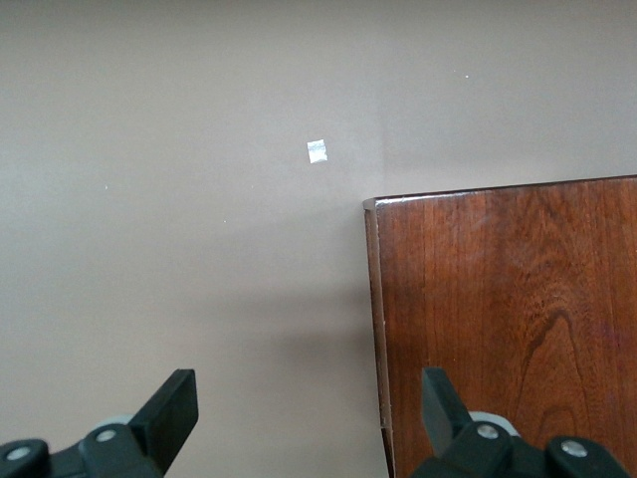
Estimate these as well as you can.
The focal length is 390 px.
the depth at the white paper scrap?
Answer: Close to 54.6 cm.
